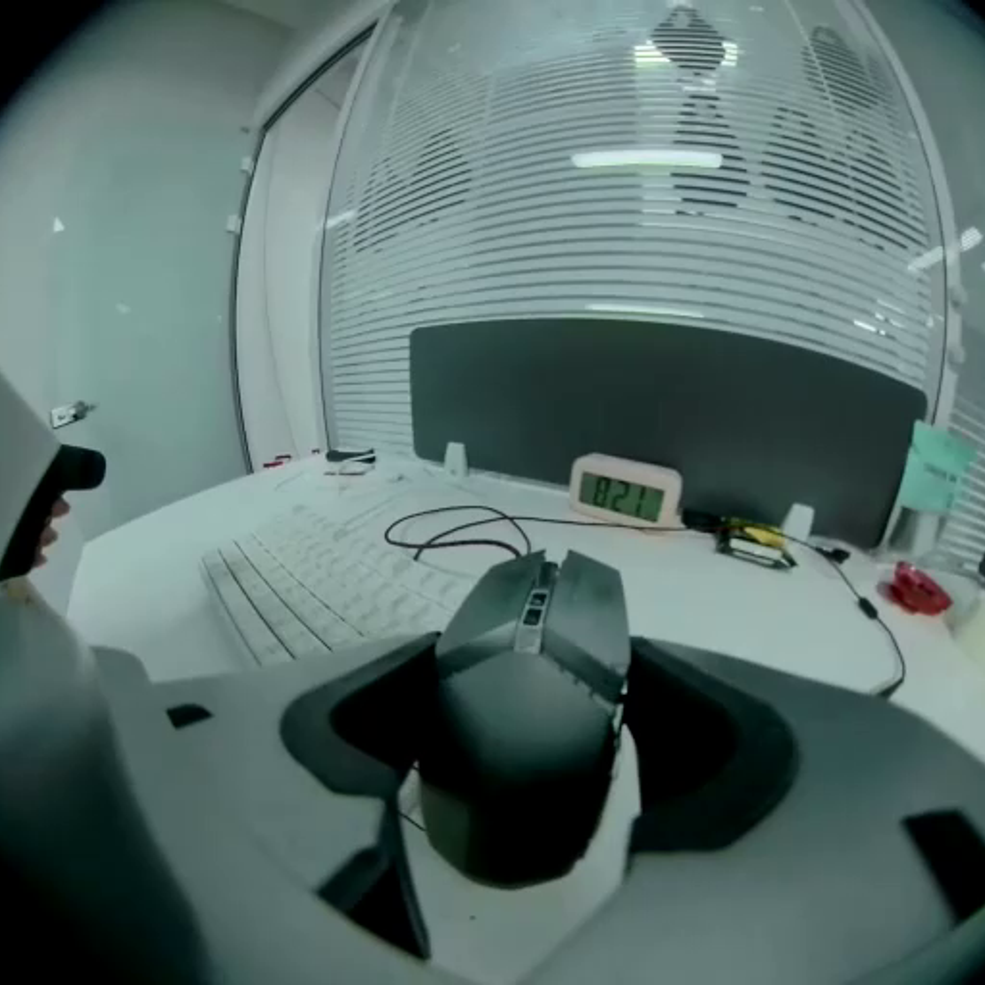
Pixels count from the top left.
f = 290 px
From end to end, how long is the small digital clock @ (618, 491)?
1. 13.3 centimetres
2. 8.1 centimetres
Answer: 1
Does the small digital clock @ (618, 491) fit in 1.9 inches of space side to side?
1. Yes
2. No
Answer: 2
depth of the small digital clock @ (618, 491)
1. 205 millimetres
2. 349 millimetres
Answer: 2
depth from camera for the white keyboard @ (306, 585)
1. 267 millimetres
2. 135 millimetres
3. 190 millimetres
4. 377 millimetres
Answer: 3
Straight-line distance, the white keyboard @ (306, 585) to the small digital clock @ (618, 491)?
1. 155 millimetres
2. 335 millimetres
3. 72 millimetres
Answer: 2
